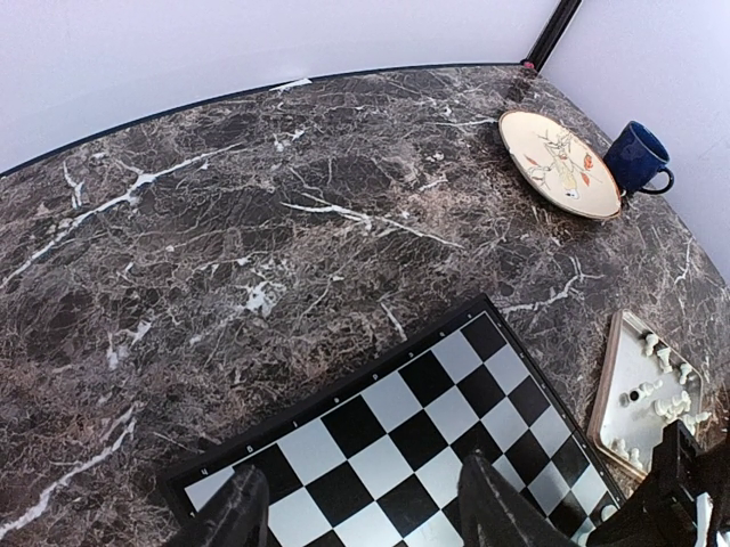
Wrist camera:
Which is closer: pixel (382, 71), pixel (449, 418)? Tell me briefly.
The nearer to the camera, of pixel (382, 71) and pixel (449, 418), is pixel (449, 418).

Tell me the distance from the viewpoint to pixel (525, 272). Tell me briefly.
The range from the camera to pixel (525, 272) is 14.3 inches.

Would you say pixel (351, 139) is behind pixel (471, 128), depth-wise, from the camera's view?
no

